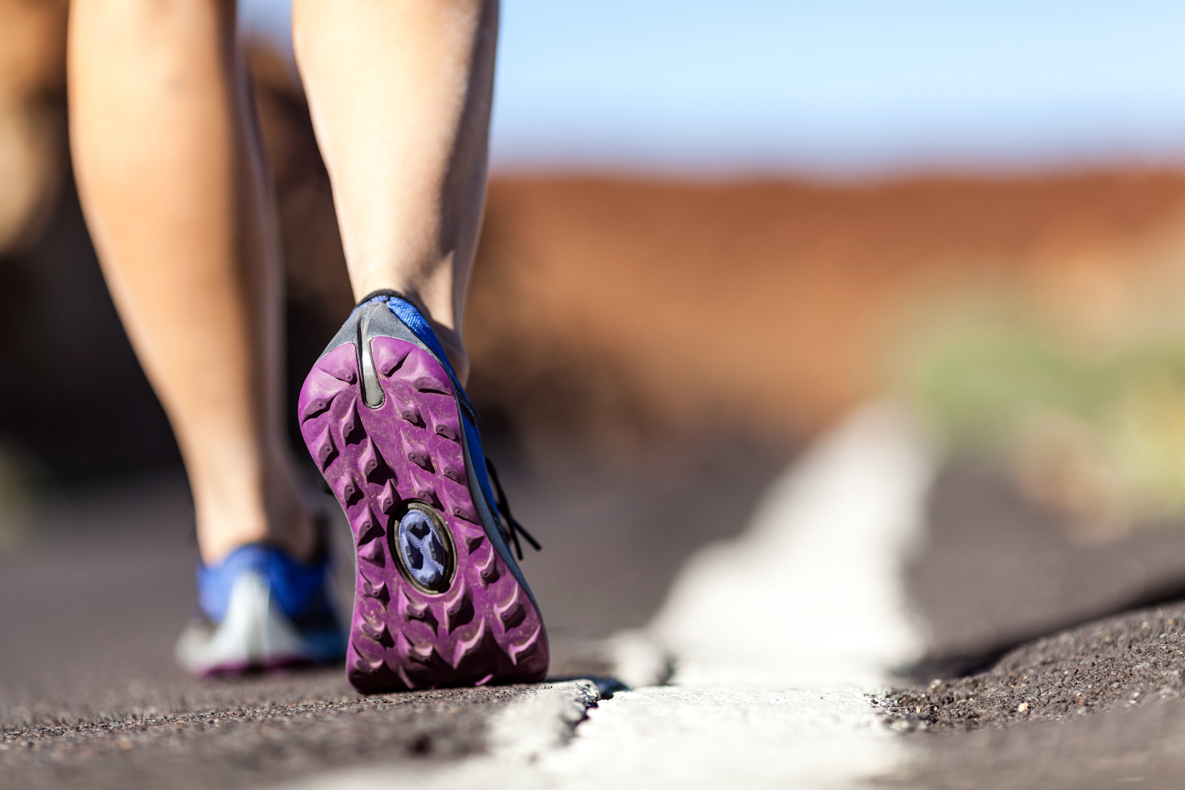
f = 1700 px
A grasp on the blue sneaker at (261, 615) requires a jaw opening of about 9.8 cm.
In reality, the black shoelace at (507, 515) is 0.4 cm wide.
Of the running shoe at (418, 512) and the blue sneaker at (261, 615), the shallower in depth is the running shoe.
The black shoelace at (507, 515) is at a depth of 92.3 cm.
